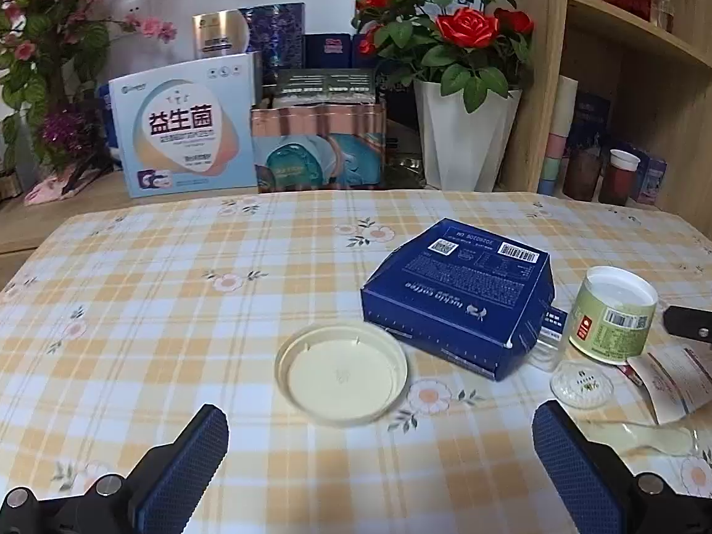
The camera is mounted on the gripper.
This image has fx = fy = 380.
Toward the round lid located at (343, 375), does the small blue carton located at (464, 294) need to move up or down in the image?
down
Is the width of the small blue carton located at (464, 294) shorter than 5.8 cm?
no
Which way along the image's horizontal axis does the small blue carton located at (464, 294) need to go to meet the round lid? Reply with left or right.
left
